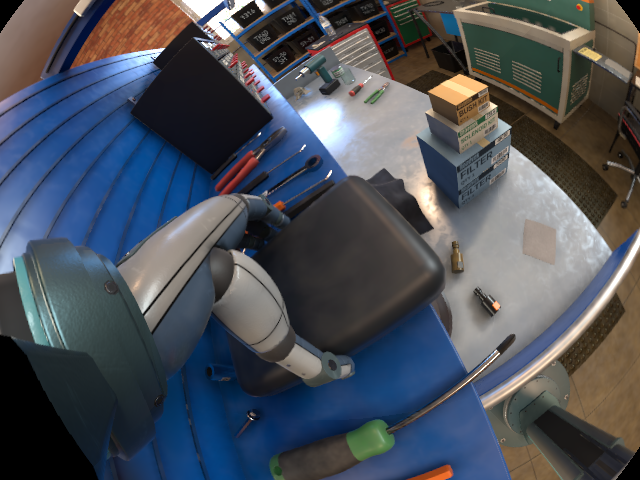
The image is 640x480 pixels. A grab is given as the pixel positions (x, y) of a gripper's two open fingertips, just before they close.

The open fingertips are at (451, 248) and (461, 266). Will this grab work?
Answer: No

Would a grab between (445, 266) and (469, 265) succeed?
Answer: Yes

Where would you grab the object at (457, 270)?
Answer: [[446, 259], [467, 256]]

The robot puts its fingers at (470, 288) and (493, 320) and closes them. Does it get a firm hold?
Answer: Yes

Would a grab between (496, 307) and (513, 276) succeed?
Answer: No

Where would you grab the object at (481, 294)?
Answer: [[477, 309], [493, 293]]

